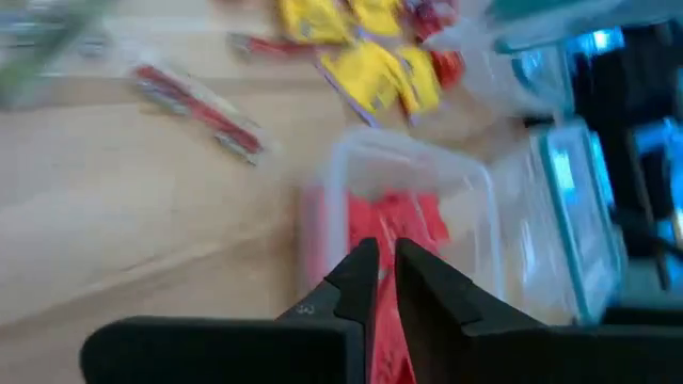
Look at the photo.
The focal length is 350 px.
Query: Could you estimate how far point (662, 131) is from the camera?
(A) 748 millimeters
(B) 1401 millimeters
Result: (A) 748 millimeters
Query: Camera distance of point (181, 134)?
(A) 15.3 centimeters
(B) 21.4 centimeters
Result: (B) 21.4 centimeters
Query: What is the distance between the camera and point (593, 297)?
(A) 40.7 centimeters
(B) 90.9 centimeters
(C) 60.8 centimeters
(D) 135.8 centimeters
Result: (A) 40.7 centimeters
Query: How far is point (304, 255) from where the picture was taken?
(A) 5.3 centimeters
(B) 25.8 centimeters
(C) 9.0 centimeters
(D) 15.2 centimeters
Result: (B) 25.8 centimeters
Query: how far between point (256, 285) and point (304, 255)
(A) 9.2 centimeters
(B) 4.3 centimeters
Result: (B) 4.3 centimeters
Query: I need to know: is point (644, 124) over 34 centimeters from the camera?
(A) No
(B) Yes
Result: (B) Yes
